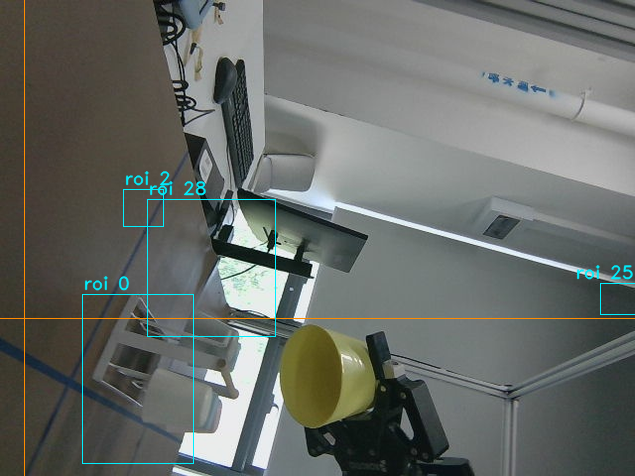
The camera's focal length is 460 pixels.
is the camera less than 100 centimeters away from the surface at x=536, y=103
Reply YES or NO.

NO

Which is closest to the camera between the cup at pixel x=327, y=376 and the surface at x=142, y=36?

cup at pixel x=327, y=376

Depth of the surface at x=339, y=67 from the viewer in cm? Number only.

244.7

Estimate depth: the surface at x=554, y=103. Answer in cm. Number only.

232.1

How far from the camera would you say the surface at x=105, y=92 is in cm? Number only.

50.4

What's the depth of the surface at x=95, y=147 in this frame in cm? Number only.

51.4

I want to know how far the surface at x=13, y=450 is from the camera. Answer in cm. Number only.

51.1

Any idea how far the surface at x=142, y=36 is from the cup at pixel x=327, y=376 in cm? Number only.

44.2

